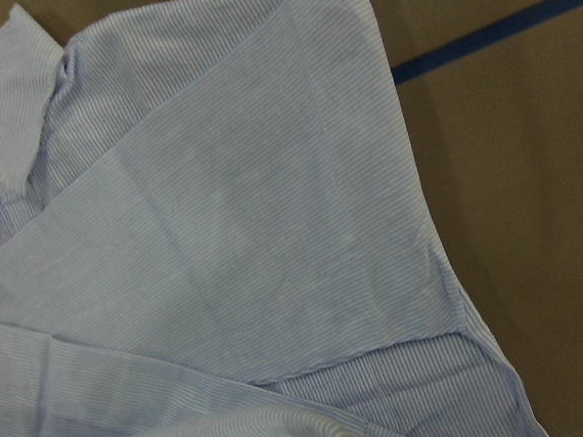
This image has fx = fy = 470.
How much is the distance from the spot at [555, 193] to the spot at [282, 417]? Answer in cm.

18.7 cm

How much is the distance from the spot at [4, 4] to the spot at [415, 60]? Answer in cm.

27.2 cm

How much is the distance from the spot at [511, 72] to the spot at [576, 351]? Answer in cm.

16.0 cm

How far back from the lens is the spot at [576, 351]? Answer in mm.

267 mm

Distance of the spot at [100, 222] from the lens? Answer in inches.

12.8 in

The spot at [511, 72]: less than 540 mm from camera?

Yes

